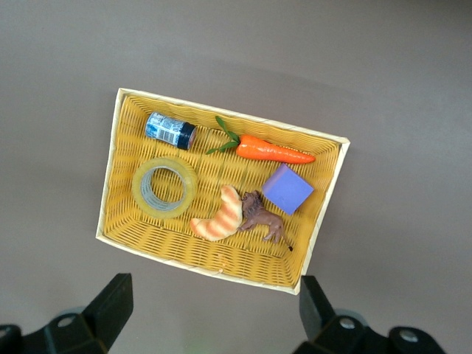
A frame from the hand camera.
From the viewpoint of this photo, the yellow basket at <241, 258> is 548 millimetres away.
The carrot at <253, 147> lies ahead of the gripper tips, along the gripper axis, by 344 millimetres.
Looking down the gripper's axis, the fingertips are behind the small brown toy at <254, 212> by 356 millimetres.
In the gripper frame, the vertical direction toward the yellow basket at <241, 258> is down.
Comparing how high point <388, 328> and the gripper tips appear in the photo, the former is lower.
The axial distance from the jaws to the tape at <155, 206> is 353 millimetres.
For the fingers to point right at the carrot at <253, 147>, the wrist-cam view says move up.
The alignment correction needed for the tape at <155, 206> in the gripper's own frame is 136 millimetres to the left and 33 millimetres down.
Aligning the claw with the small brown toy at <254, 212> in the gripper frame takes 45 millimetres to the right and 44 millimetres down.
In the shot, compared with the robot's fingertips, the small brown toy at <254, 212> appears higher.
